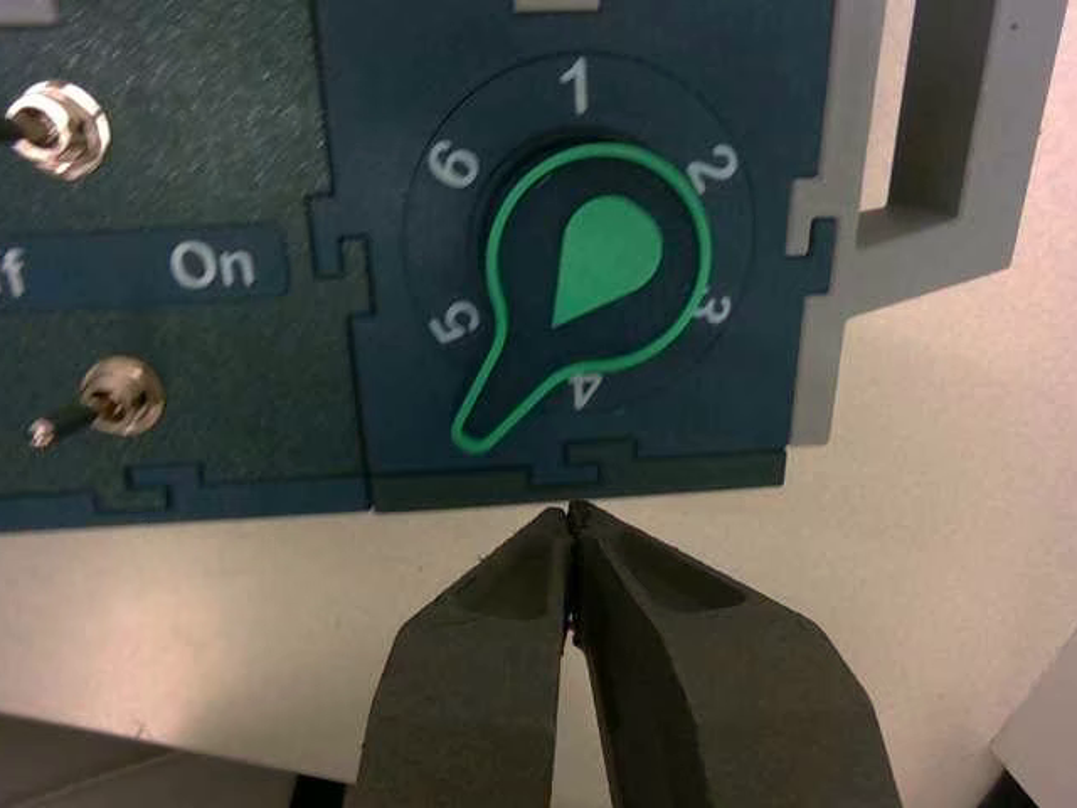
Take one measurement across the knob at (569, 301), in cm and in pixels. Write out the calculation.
Real size ≈ 3.8 cm
Opposite edges: (486, 286), (688, 324)
Size in pixels = sqrt((688 - 486)^2 + (324 - 286)^2) = 206 px
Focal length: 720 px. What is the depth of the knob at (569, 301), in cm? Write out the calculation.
Depth = focal length * real size / size in pixels = 720 * 3.8 / 206 = 13.3 cm
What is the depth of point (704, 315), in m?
0.156
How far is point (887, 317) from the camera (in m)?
0.252
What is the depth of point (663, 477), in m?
0.170
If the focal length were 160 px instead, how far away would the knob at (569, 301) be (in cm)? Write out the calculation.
Depth = focal length * real size / size in pixels = 160 * 3.8 / 206 = 3.0 cm
